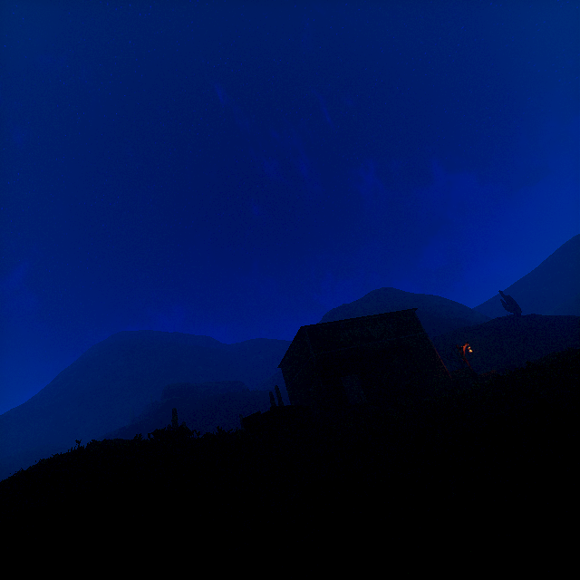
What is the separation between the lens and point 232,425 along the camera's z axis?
43094 mm

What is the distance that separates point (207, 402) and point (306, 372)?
33420 millimetres

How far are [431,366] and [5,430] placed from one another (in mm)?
97526

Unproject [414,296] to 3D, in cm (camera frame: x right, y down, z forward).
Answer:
(2753, 150, 6406)

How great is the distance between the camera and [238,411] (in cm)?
4544

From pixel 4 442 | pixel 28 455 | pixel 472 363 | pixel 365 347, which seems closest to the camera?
pixel 365 347

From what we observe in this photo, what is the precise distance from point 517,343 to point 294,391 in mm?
26560

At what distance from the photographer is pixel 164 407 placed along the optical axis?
171ft

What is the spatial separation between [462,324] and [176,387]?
53.5m

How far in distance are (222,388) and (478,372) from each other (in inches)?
1927

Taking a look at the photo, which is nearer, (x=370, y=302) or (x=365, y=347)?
(x=365, y=347)

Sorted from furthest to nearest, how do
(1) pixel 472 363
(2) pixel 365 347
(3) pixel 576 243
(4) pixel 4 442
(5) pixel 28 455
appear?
(3) pixel 576 243 → (4) pixel 4 442 → (5) pixel 28 455 → (1) pixel 472 363 → (2) pixel 365 347

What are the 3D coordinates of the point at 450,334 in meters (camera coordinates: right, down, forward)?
(21.36, 5.96, 38.50)

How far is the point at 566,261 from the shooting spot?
79.0m

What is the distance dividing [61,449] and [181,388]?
26.8 metres

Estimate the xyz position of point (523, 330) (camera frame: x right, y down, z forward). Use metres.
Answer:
(27.43, 4.74, 34.09)

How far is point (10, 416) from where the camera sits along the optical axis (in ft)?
247

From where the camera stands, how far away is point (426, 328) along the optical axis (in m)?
49.3

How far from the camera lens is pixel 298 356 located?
2253 centimetres

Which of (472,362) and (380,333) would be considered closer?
(380,333)

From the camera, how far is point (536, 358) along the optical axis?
89.9ft

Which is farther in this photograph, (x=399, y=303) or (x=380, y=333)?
(x=399, y=303)

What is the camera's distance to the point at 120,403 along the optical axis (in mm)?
76562
